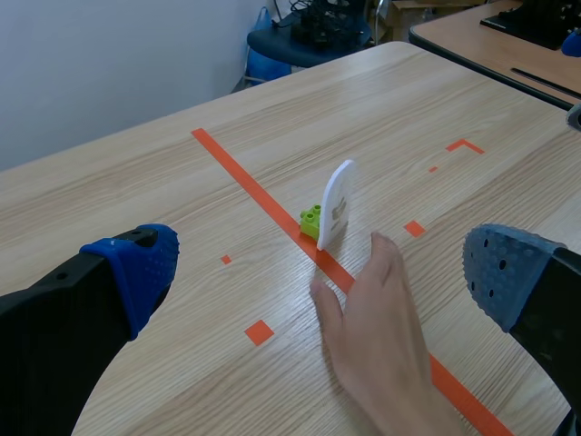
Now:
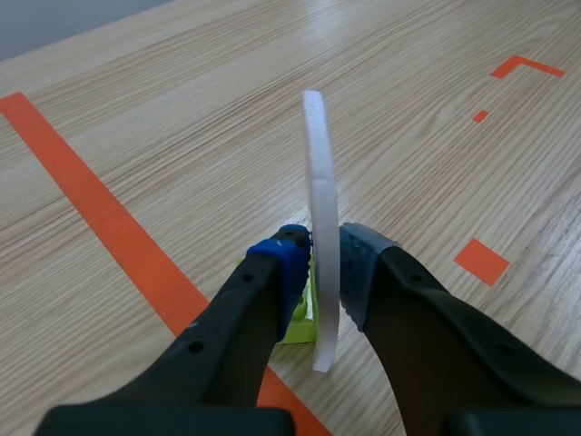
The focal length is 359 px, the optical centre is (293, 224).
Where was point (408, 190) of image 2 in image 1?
[390, 198]
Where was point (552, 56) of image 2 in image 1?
[482, 142]
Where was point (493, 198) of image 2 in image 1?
[427, 206]
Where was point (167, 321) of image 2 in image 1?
[287, 233]
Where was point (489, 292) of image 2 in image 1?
[413, 239]
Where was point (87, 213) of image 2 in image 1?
[248, 190]
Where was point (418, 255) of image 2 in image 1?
[387, 224]
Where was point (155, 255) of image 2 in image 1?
[280, 210]
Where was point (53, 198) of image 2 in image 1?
[231, 182]
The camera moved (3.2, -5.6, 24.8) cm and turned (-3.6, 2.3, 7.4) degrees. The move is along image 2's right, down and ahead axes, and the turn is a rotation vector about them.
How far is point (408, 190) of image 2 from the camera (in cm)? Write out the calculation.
Same point in image 1: (390, 198)
Lens distortion: small
Without the rotation = (390, 198) rotated by (3.6, -2.3, -7.4) degrees = (370, 164)
Parallax in x = 370 − 408 = -38 px
Pixels from centre = 370 − 293 = 77 px
Depth = (focal length × move right − pixels from centre × move ahead) / parallax = (359 × 3.2 − 77 × 24.8) / (-38) = (1148.8 − 1909.6) / (-38) = -760.8 / (-38) = 20.0 cm
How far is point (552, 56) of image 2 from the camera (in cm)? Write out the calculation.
Same point in image 1: (482, 142)
Lens distortion: small
Without the rotation = (482, 142) rotated by (3.6, -2.3, -7.4) degrees = (454, 97)
Parallax in x = 454 − 552 = -98 px
Pixels from centre = 454 − 293 = 161 px
Depth = (focal length × move right − pixels from centre × move ahead) / parallax = (359 × 3.2 − 161 × 24.8) / (-98) = (1148.8 − 3992.8) / (-98) = -2844 / (-98) = 29.0 cm
